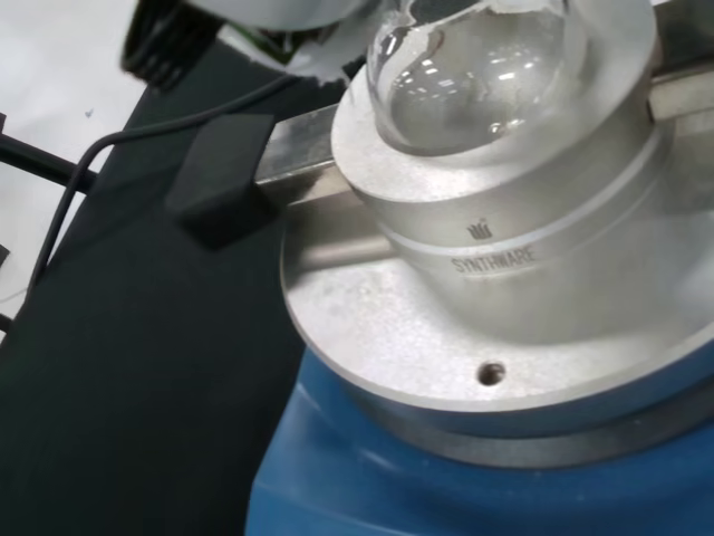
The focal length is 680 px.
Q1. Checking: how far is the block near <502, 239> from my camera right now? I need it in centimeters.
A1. About 14.7 centimeters

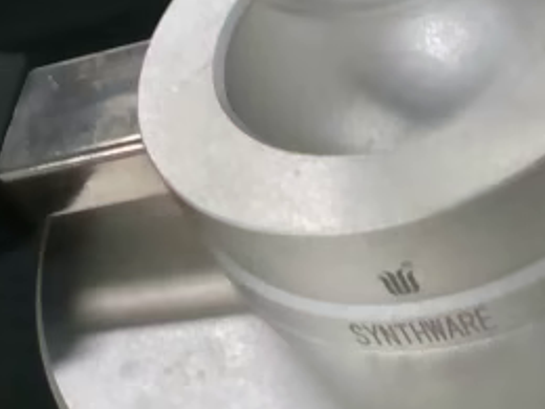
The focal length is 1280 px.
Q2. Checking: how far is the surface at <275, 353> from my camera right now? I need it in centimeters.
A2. About 18.4 centimeters

